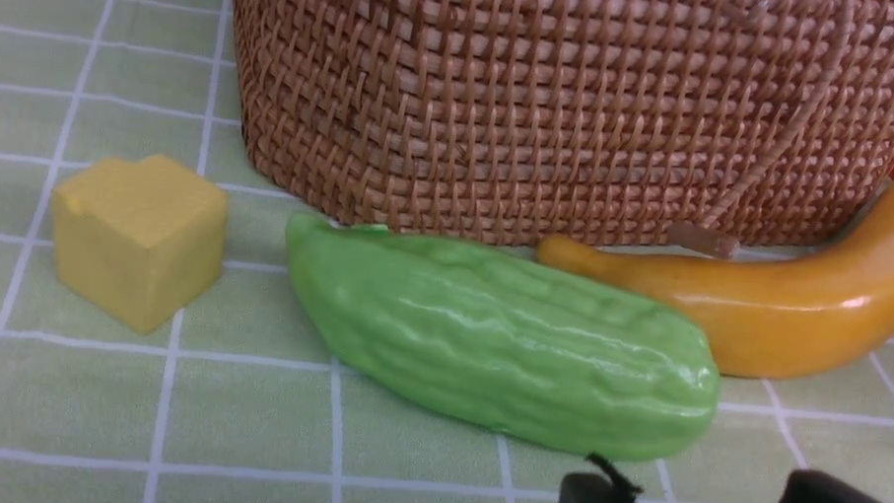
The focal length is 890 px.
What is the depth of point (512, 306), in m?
0.234
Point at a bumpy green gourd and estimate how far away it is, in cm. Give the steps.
Position in the image: (520, 347)
Edge pixels: (290, 274), (716, 410)
Span in the image = √((716 - 290)² + (410 - 274)²) = 447 px
Physical span ≈ 12.3 cm
Distance from the camera = focal length × physical span / span in the image = 890 × 12.3 / 447 = 24.5 cm
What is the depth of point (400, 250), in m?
0.248
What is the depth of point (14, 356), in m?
0.244
